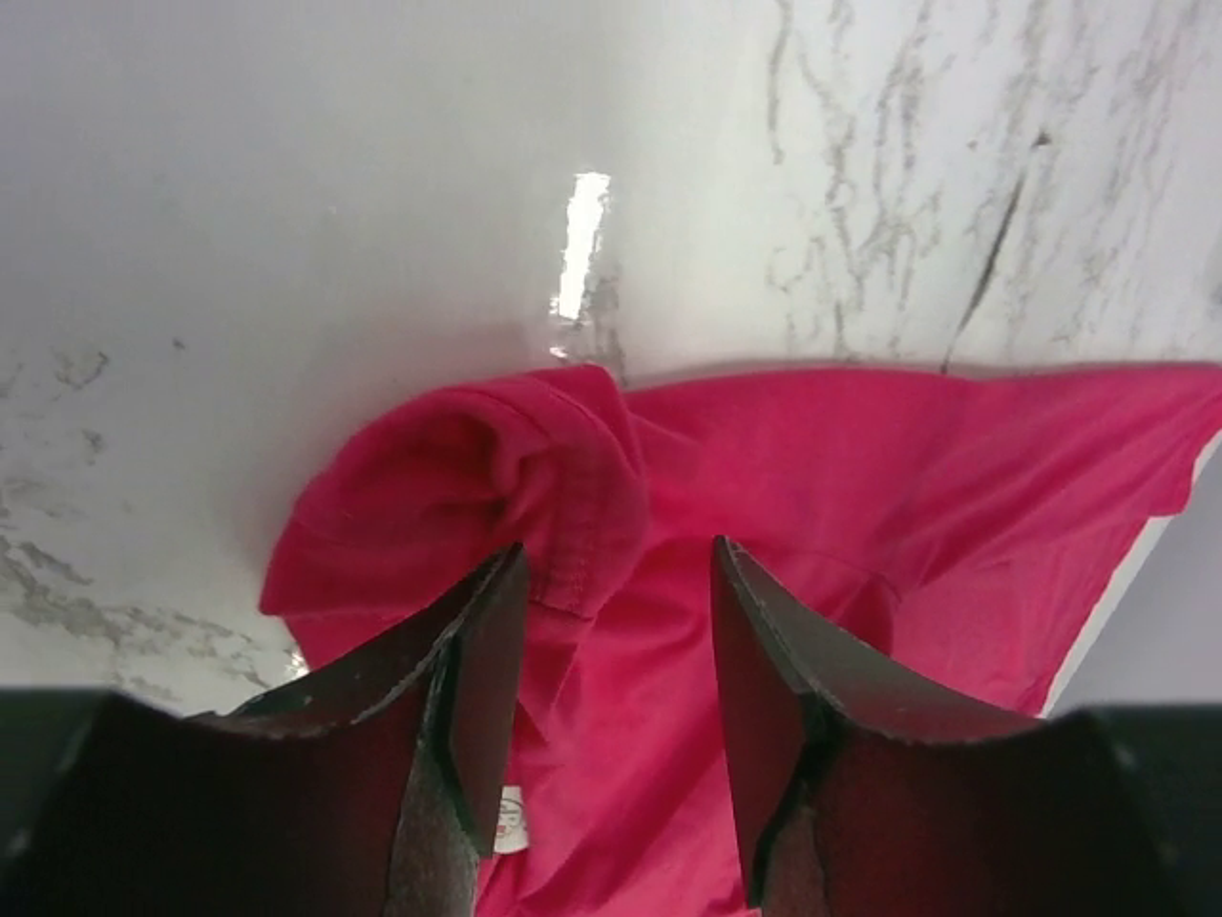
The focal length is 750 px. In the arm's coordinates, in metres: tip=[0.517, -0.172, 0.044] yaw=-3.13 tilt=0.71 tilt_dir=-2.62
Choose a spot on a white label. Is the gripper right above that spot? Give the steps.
White label: pixel (516, 830)
Where the gripper would land: (606, 549)
Offset right in the picture ~ -0.022 m
Offset up in the picture ~ -0.094 m
Picture right, in the arm's axes = (cos(yaw), sin(yaw)) = (cos(-3.13), sin(-3.13)) = (-1.000, -0.012)
Picture up, in the arm's axes = (-sin(yaw), cos(yaw)) = (0.012, -1.000)
Move = offset right * picture right + offset up * picture up = -0.022 * (-1.000, -0.012) + (-0.094) * (0.012, -1.000) = (0.021, 0.094) m
New position = tip + move = (0.517, -0.172) + (0.021, 0.094) = (0.538, -0.078) m
Distance to move = sqrt(0.021**2 + 0.094**2) = 0.096 m
Lined up (within 0.02 m)? 0.096 >= 0.02, so no
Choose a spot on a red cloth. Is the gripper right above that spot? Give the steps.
Red cloth: pixel (951, 516)
Where the gripper would land: (606, 549)
Offset right in the picture ~ 0.178 m
Offset up in the picture ~ -0.080 m, ignoring height (the point only appears above the landing spot because of the viewpoint)
Picture right, in the arm's axes = (cos(yaw), sin(yaw)) = (cos(-3.13), sin(-3.13)) = (-1.000, -0.012)
Picture up, in the arm's axes = (-sin(yaw), cos(yaw)) = (0.012, -1.000)
Move = offset right * picture right + offset up * picture up = 0.178 * (-1.000, -0.012) + (-0.080) * (0.012, -1.000) = (-0.179, 0.078) m
New position = tip + move = (0.517, -0.172) + (-0.179, 0.078) = (0.338, -0.094) m
Distance to move = sqrt((-0.179)**2 + 0.078**2) = 0.195 m
Lined up (within 0.02 m)? 0.195 >= 0.02, so no
